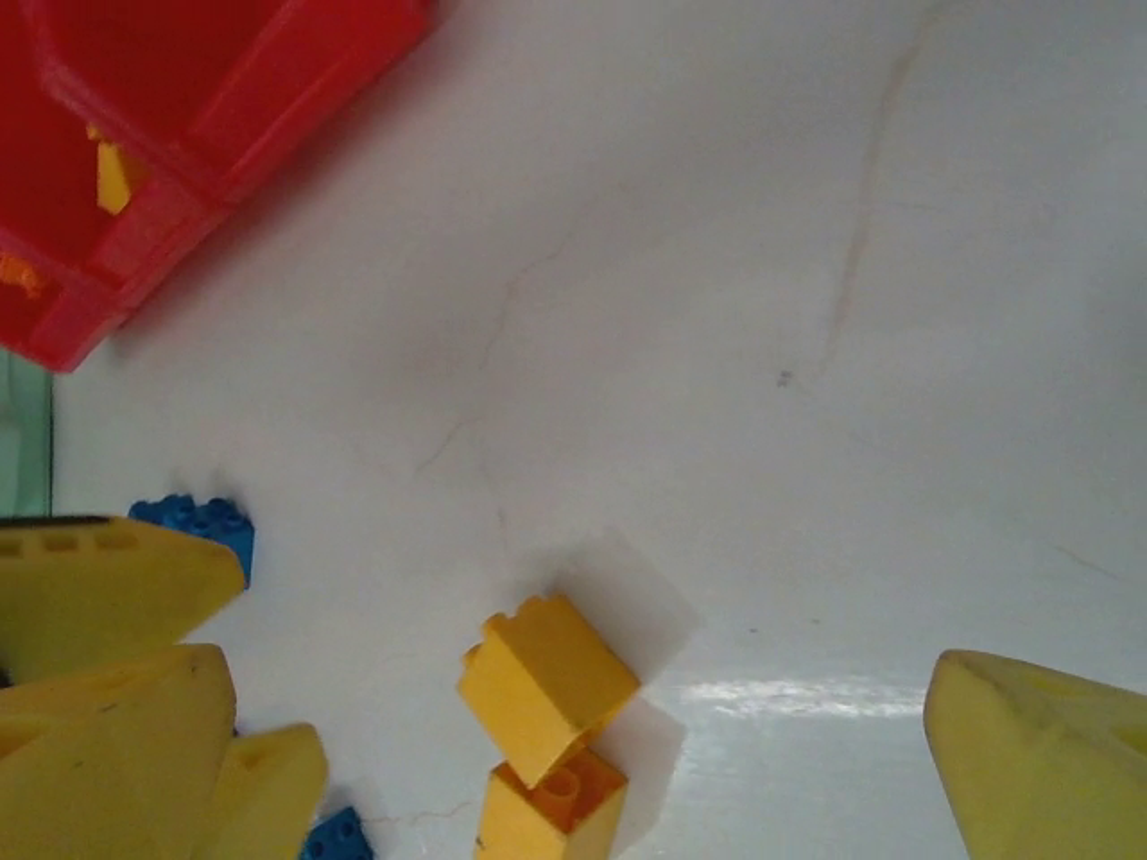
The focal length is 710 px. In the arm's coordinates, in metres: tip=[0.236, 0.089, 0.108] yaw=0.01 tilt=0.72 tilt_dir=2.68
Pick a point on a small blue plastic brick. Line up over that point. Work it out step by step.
Small blue plastic brick: pixel (344, 825)
Going straight down, the gripper lands at: (827, 521)
Error right in the picture ≈ -0.210 m
Error up in the picture ≈ -0.187 m
Picture right, in the arm's axes = (cos(yaw), sin(yaw)) = (cos(0.01), sin(0.01)) = (1.000, 0.010)
Picture up, in the arm's axes = (-sin(yaw), cos(yaw)) = (-0.010, 1.000)
Move = error right · picture right + error up · picture up = -0.210 · (1.000, 0.010) + (-0.187) · (-0.010, 1.000) = (-0.208, -0.189) m
Goal = tip + move = (0.236, 0.089) + (-0.208, -0.189) = (0.028, -0.100) m
Distance to move = √((-0.208)² + (-0.189)²) = 0.281 m
Already lined up (within 0.02 m)? 0.281 ≥ 0.02, so no
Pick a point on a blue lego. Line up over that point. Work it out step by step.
Blue lego: pixel (217, 520)
Going straight down, the gripper lands at: (827, 521)
Error right in the picture ≈ -0.297 m
Error up in the picture ≈ -0.055 m
Picture right, in the arm's axes = (cos(yaw), sin(yaw)) = (cos(0.01), sin(0.01)) = (1.000, 0.010)
Picture up, in the arm's axes = (-sin(yaw), cos(yaw)) = (-0.010, 1.000)
Move = error right · picture right + error up · picture up = -0.297 · (1.000, 0.010) + (-0.055) · (-0.010, 1.000) = (-0.296, -0.058) m
Goal = tip + move = (0.236, 0.089) + (-0.296, -0.058) = (-0.060, 0.031) m
Distance to move = √((-0.296)² + (-0.058)²) = 0.302 m
Already lined up (within 0.02 m)? 0.302 ≥ 0.02, so no
